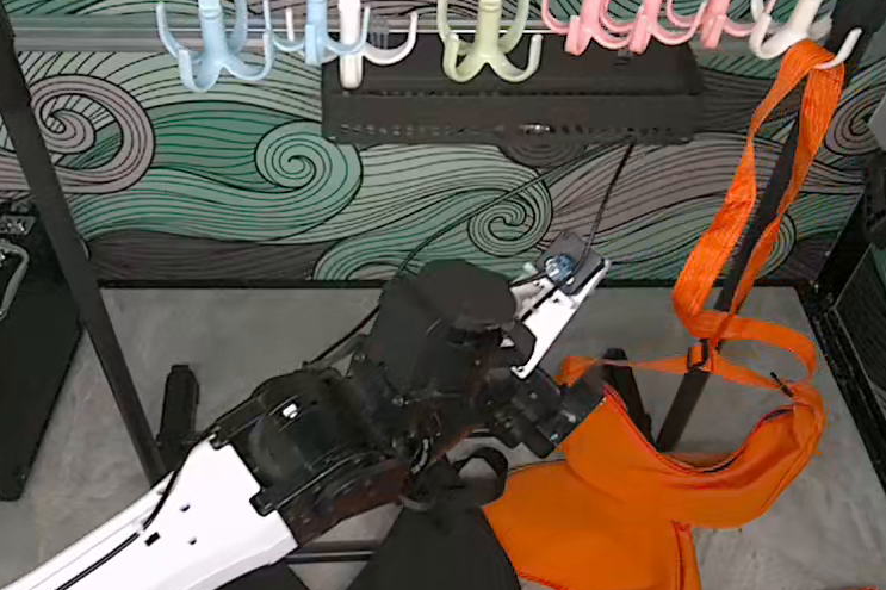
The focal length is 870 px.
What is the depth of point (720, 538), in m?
0.991
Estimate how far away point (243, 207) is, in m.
1.196
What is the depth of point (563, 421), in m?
0.581
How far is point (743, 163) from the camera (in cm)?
60.9
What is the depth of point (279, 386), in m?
0.473
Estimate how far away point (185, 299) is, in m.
1.240
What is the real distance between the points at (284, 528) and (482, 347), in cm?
14.0
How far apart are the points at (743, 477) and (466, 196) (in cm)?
53.4
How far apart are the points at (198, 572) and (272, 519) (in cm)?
4.7
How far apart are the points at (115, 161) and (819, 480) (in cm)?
96.9
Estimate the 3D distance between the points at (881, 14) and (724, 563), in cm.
60.3
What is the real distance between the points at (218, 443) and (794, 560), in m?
0.770
